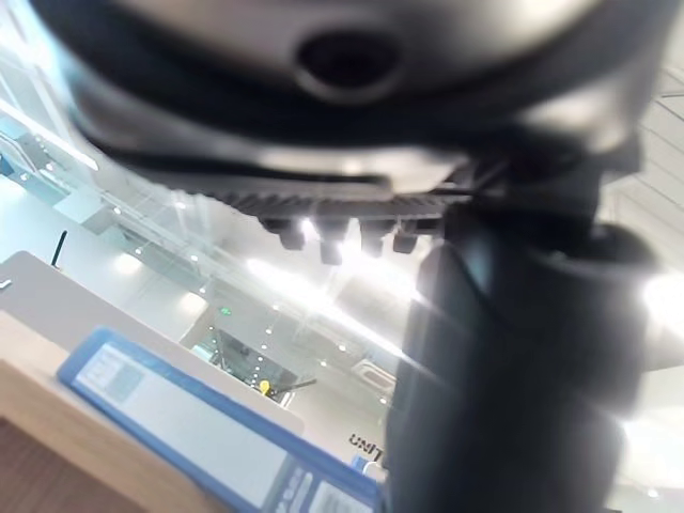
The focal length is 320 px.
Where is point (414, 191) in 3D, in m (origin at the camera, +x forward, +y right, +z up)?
(0.061, 0.011, 0.017)

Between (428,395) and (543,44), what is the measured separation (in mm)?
58

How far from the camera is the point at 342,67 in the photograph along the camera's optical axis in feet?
0.144

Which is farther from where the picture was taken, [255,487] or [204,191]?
[255,487]

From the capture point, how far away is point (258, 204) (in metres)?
0.068

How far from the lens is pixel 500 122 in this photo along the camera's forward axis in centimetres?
4.8

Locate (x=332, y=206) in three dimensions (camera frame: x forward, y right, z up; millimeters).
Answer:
(68, -5, 15)

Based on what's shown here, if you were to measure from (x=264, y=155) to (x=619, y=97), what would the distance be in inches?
2.17

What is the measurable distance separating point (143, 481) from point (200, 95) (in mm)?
147

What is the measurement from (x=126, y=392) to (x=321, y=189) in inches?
6.90

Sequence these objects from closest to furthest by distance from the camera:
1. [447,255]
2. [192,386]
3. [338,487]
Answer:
[447,255] < [338,487] < [192,386]

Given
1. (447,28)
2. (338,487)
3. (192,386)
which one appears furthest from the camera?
(192,386)

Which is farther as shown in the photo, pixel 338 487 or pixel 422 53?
pixel 338 487

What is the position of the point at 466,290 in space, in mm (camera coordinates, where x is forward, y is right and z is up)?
(56, 20, -2)

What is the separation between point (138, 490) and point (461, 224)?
0.148 metres

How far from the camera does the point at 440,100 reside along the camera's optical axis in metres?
0.046

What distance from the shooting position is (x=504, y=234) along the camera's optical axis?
55 millimetres

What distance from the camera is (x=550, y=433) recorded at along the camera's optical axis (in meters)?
0.052

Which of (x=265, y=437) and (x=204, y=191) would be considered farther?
(x=265, y=437)

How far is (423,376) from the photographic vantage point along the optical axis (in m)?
0.061

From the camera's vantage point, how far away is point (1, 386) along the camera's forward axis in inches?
4.81

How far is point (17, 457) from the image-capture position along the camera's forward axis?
0.488 feet
